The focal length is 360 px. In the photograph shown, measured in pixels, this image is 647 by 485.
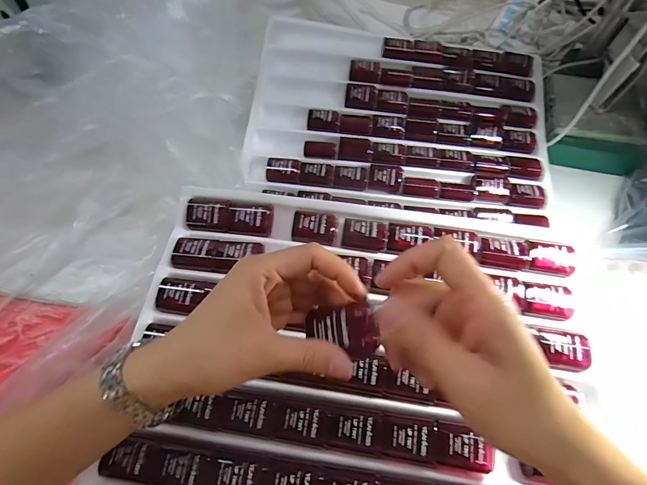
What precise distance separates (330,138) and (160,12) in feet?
0.79

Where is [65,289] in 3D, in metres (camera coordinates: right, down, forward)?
(-0.315, 0.057, 0.444)

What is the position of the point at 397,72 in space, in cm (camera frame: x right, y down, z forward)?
(10.1, -23.3, 49.6)

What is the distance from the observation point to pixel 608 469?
16.2 centimetres

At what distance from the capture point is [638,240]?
0.44 metres

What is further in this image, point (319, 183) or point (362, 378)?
point (319, 183)

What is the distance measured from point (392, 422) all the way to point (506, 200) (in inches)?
11.91

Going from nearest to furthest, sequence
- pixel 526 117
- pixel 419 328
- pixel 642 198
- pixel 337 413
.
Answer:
1. pixel 419 328
2. pixel 337 413
3. pixel 642 198
4. pixel 526 117

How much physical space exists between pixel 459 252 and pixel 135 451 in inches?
10.46

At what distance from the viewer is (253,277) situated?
0.672 feet

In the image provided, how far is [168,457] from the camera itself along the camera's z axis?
0.26 metres

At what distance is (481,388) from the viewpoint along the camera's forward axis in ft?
0.54

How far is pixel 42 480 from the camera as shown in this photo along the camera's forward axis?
0.21 metres

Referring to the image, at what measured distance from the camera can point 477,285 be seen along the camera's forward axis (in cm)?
17.8

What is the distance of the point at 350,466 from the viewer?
25.9cm

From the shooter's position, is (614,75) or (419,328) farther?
(614,75)

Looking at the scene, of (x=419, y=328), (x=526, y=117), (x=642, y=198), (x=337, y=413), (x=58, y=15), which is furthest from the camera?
(x=526, y=117)

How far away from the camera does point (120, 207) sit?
0.47 meters

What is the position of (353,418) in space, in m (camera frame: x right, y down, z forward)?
(0.023, 0.132, 0.271)

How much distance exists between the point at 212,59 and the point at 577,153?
509mm

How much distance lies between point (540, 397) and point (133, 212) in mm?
460

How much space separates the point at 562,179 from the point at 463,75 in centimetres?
19.4

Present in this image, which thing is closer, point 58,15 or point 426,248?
point 426,248
